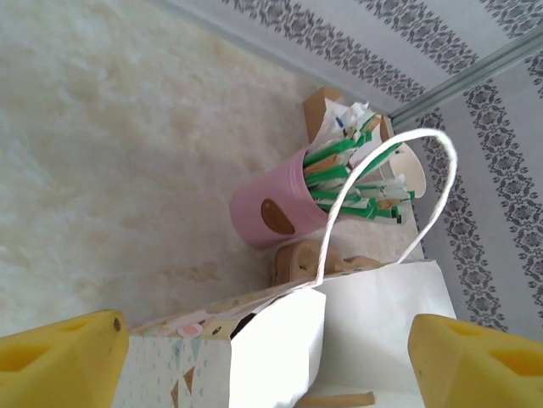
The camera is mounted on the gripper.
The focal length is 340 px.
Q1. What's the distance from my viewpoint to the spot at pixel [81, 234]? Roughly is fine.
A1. Approximately 37 cm

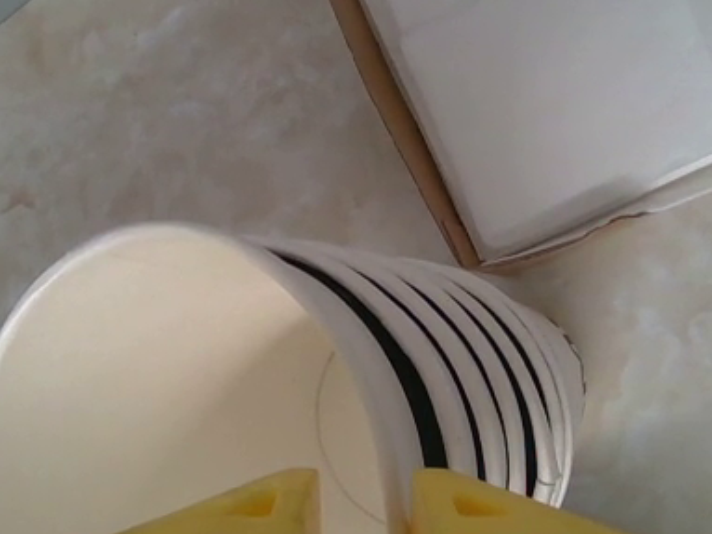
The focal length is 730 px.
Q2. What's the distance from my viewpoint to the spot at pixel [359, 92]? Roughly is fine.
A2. Approximately 34 cm

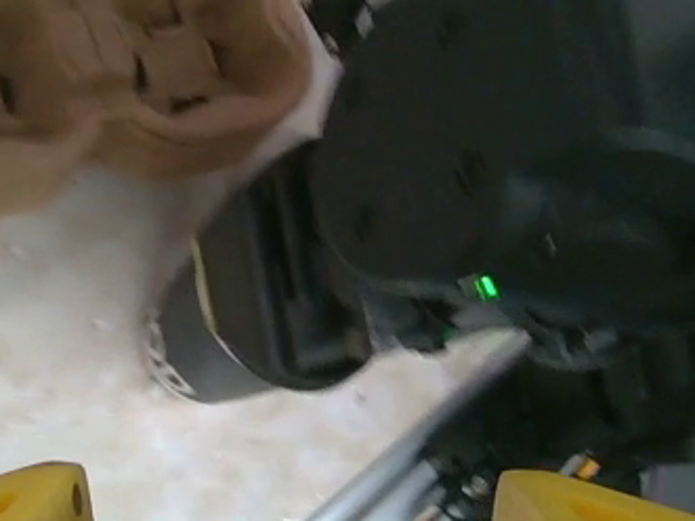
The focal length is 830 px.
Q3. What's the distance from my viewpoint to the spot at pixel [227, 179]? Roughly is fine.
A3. Approximately 47 cm

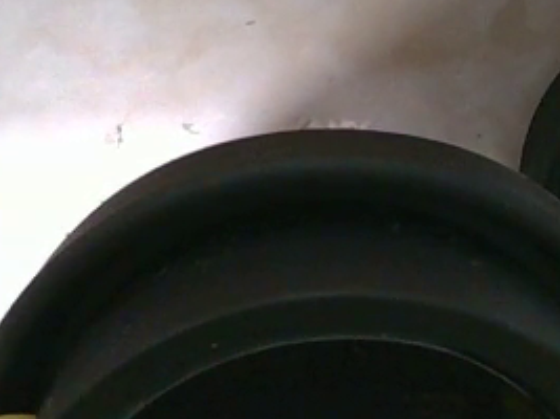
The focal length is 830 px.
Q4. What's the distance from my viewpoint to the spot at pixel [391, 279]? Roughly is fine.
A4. Approximately 8 cm

